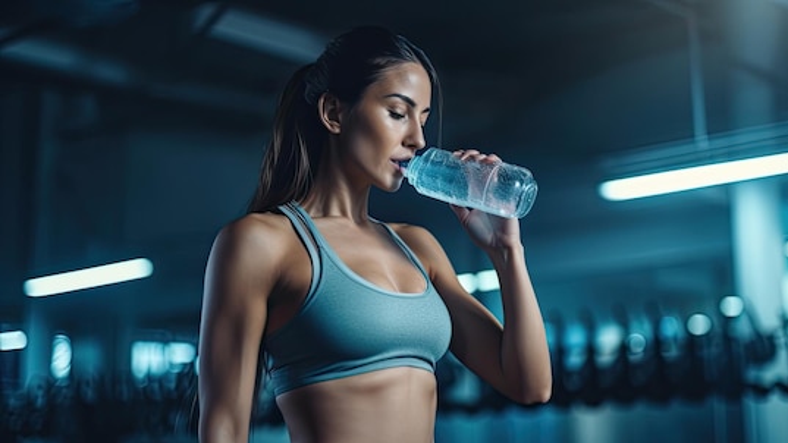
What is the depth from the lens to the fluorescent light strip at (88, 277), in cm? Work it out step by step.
Opposite edges: (24, 291), (153, 265)
Physical size across the view: about 36.3 cm
Size in pixels = sqrt((153 - 24)^2 + (291 - 265)^2) = 132 px
Focal length: about 960 px
Distance from the camera = focal length * physical size / size in pixels = 960 * 36.3 / 132 = 264.0 cm
